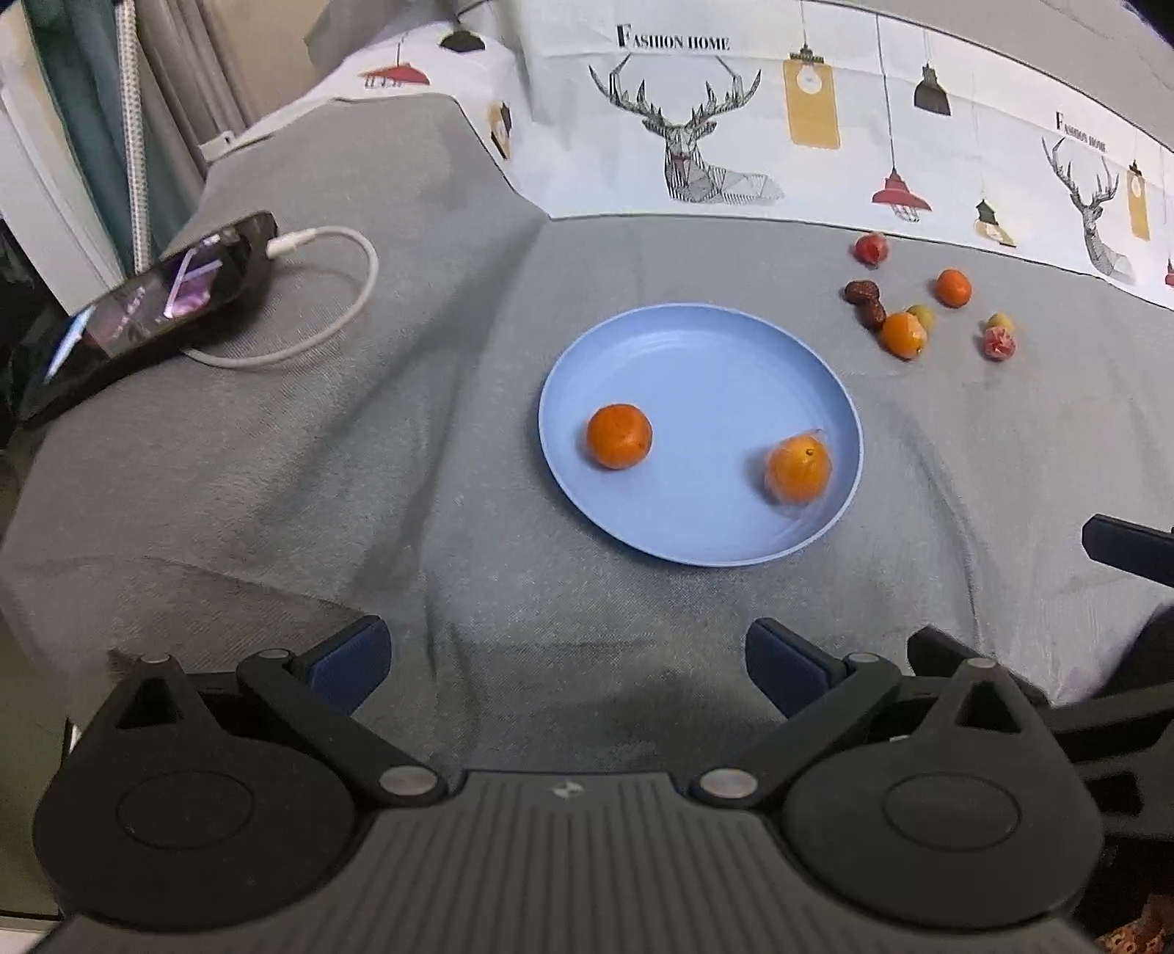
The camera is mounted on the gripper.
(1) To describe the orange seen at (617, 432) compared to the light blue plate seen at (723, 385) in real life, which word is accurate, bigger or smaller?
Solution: smaller
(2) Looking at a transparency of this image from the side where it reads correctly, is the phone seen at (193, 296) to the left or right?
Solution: left
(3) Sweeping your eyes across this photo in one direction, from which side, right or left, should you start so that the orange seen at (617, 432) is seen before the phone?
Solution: right
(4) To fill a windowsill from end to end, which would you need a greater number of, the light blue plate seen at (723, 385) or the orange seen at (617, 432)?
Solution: the orange
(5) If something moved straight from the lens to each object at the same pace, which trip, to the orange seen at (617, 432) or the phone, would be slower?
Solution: the orange
